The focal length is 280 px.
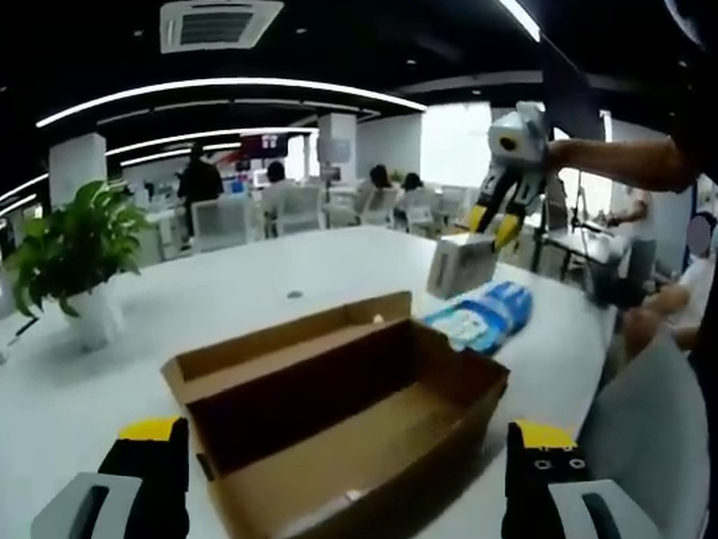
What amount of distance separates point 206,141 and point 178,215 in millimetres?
3981

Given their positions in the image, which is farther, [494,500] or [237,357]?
[237,357]

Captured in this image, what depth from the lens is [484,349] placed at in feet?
1.297

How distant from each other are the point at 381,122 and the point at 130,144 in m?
5.673

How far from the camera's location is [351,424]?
0.976 feet

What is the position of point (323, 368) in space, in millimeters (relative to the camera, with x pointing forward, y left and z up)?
(295, 39, -107)

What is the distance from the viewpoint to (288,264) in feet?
2.804

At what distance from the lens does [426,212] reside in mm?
3878

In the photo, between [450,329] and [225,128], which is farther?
[225,128]

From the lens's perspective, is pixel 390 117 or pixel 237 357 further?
pixel 390 117

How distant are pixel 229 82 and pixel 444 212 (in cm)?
395.6

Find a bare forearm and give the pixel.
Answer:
(635, 165)

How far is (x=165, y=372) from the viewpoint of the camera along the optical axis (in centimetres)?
20.7

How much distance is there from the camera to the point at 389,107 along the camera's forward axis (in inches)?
212.54

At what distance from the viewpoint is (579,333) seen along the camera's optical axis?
0.471 metres

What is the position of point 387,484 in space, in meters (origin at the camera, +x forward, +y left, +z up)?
(0.153, -0.022, -0.147)

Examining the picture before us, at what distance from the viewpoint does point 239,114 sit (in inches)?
201.76

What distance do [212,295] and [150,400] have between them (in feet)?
1.201
